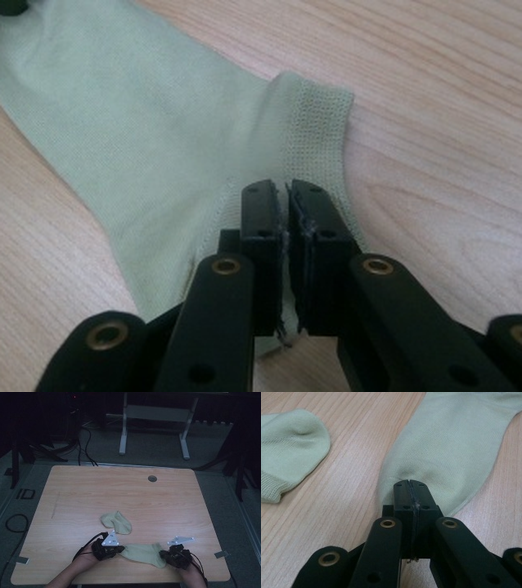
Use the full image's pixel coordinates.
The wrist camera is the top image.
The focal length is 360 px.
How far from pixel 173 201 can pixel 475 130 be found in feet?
0.327

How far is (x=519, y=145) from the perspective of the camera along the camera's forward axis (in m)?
0.116

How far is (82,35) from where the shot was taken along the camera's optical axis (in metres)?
0.143

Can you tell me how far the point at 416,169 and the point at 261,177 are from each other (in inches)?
2.09

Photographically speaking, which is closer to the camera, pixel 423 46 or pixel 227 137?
pixel 227 137

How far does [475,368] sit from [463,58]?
11.4cm

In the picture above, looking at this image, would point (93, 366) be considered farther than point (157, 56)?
No

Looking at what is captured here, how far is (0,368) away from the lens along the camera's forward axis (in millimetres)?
110

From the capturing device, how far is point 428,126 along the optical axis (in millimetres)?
121

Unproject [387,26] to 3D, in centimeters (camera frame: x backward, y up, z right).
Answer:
(-13.5, 6.4, 4.7)

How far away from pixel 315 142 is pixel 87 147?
0.076 metres

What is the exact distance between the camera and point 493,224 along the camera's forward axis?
4.29 inches

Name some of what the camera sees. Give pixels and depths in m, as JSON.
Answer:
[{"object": "sock", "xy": [147, 137], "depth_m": 0.113}]

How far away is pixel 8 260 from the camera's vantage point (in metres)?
0.122

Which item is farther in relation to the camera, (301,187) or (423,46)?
(423,46)

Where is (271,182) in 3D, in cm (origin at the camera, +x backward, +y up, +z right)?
(-9.6, 0.4, 0.3)

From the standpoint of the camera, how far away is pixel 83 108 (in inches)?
4.94

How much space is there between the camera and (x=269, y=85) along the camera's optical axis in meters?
0.130
